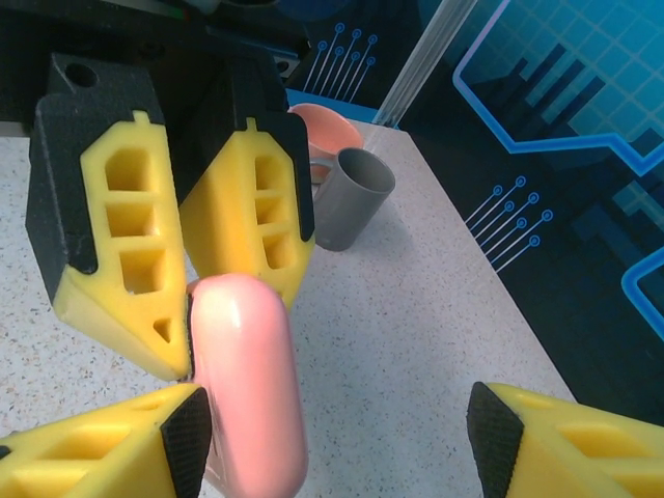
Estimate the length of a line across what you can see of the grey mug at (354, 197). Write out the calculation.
True span ≈ 11.3 cm
Edges: (351, 148), (357, 237)
Span in pixels = √((357 - 351)² + (237 - 148)²) = 89 px
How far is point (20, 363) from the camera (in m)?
0.313
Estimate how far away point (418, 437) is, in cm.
42.5
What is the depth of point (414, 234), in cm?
65.3
